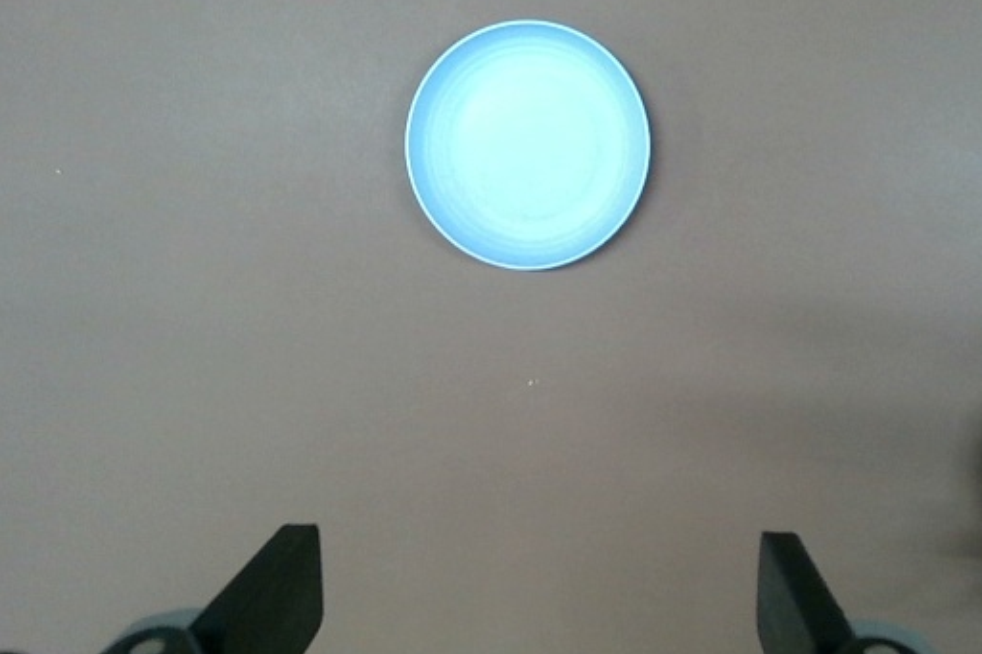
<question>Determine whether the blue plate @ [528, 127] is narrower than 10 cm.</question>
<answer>no</answer>
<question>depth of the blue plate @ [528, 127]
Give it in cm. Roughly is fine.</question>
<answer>61 cm</answer>
